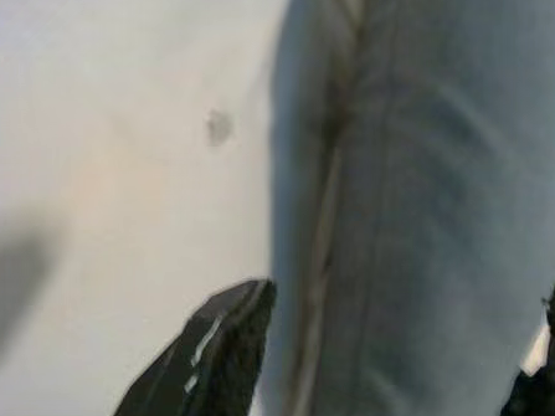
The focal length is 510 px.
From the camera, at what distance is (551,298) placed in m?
0.102

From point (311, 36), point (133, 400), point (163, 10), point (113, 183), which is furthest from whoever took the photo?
point (311, 36)

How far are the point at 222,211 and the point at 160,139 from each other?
4.3cm

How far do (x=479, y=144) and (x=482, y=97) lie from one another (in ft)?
0.074

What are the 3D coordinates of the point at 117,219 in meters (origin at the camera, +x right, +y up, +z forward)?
(-0.045, -0.003, 0.149)

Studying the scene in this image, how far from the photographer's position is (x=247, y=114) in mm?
222

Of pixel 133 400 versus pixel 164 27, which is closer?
pixel 133 400

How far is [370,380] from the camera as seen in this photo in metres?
0.219

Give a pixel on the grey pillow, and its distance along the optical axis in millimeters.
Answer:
[458, 194], 222 millimeters

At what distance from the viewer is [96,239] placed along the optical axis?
0.466 ft

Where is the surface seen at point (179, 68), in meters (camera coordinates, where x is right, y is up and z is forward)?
(-0.034, 0.048, 0.179)

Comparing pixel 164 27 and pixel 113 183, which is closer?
pixel 113 183

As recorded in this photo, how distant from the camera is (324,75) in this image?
27.7 centimetres

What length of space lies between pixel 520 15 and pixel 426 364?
0.172m

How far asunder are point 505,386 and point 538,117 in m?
0.130

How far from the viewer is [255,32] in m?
0.229

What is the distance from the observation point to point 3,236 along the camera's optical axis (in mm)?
120

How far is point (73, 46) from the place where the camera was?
138 millimetres
